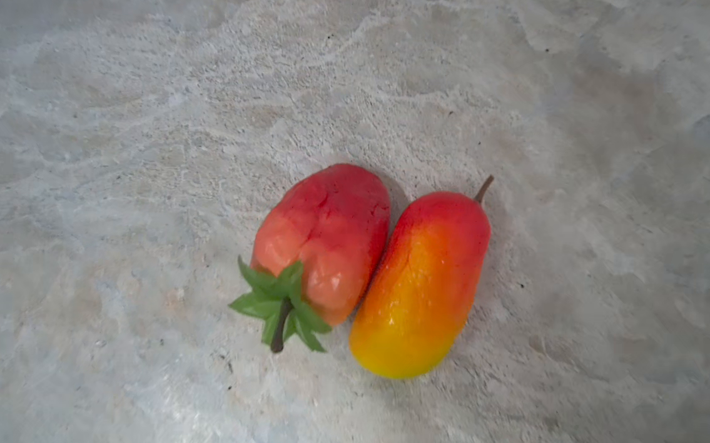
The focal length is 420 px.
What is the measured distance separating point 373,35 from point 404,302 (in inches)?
5.81

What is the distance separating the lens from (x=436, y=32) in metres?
0.241

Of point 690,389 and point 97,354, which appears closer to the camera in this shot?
point 690,389

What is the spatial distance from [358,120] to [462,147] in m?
0.058

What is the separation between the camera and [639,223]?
0.207 meters

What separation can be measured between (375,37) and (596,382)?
20.8 cm

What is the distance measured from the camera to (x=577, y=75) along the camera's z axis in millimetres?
227

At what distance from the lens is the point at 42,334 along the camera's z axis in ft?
0.745

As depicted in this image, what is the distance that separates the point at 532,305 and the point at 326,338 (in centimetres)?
10.5

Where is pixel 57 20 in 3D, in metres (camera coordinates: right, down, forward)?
(-0.168, -0.107, 0.268)

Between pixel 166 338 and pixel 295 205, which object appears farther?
pixel 166 338

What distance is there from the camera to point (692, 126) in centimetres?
21.5

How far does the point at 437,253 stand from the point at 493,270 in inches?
1.97

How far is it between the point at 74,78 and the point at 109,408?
170mm

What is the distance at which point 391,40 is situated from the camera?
0.242 m

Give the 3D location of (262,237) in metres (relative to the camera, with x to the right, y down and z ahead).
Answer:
(-0.038, 0.007, 0.184)

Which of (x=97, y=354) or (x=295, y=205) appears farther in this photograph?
(x=97, y=354)

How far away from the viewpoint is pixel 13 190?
246 mm

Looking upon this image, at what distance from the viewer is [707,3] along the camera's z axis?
0.754 feet

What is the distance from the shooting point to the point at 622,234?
20.7 cm

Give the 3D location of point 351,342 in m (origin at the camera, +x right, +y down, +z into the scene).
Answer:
(-0.001, 0.051, 0.188)
